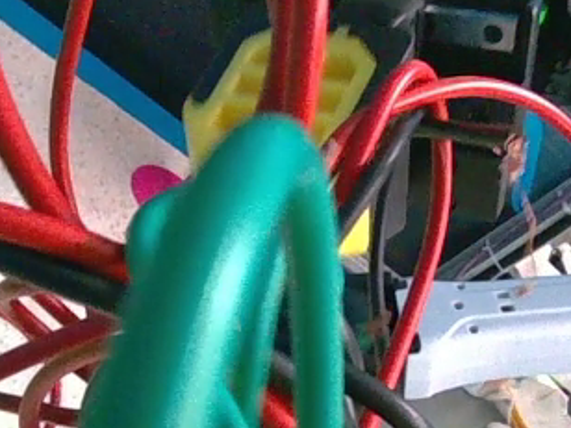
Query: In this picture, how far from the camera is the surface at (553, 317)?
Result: 41.6 centimetres
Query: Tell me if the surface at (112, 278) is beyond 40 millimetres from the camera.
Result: yes
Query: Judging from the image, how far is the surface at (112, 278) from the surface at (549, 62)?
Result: 24.4 centimetres
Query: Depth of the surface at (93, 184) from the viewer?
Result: 55.8 centimetres
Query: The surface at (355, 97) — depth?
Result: 17.7 centimetres
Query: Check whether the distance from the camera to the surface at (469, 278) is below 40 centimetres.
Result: no
